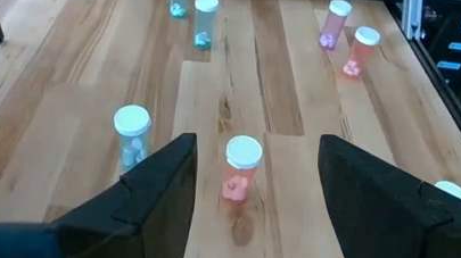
Shift the hand to face the pink bottle near (241, 167): how much over and up or down, in mm?
=> left by 3 mm / down by 91 mm
From the fingertips, how far forward (along the gripper axis) is the pink bottle near (241, 167), in mm?
=> 136 mm
